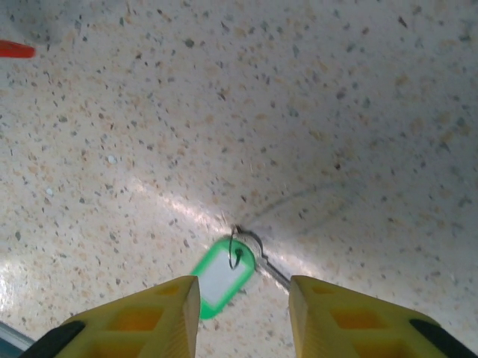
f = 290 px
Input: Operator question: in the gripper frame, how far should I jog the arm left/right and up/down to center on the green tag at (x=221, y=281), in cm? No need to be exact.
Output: Left 1 cm; down 3 cm.
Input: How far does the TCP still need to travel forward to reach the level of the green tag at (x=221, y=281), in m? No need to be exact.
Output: 0.03 m.
